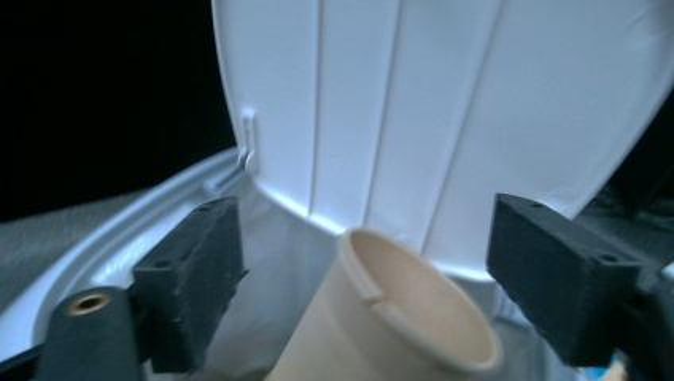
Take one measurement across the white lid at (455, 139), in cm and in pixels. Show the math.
Actual size ~ 17.3 cm
Opposite edges: (237, 139), (635, 139)
Size in the image = 635 - 237 = 398 px
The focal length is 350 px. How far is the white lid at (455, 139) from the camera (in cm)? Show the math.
Depth = focal length * actual size / size in the image = 350 * 17.3 / 398 = 15.2 cm
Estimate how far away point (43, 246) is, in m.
1.225
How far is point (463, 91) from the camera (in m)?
0.128
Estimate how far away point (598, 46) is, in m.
0.102
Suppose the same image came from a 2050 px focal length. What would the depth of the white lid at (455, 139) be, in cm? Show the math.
Depth = focal length * actual size / size in the image = 2050 * 17.3 / 398 = 89.1 cm
